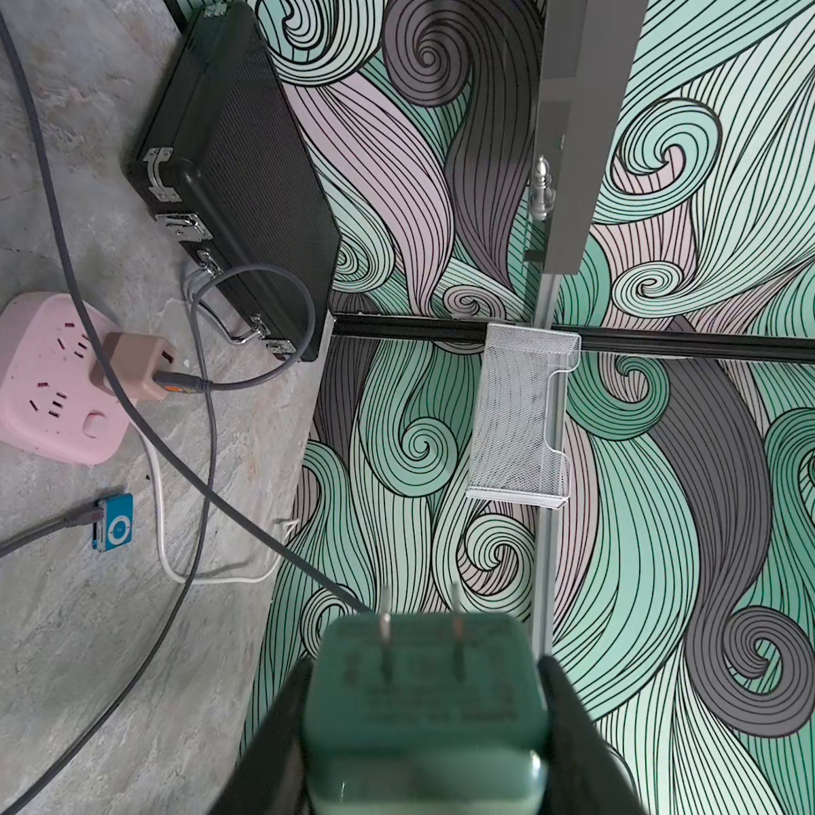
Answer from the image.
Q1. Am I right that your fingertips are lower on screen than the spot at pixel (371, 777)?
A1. No

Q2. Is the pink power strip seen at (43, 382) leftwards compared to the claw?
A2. Yes

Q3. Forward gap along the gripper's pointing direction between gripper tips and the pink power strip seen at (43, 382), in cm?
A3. 21.0 cm

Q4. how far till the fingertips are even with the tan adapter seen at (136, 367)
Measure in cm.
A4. 23.9 cm

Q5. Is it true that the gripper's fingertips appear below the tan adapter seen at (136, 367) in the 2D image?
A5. Yes

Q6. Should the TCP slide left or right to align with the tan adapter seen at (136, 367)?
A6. Left

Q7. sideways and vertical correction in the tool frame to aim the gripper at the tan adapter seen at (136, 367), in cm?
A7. Left 20.3 cm, down 2.8 cm

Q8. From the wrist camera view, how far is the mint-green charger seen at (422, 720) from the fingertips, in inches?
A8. 1.0 in

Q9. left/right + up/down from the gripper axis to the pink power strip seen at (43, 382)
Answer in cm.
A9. Left 24.6 cm, down 2.6 cm

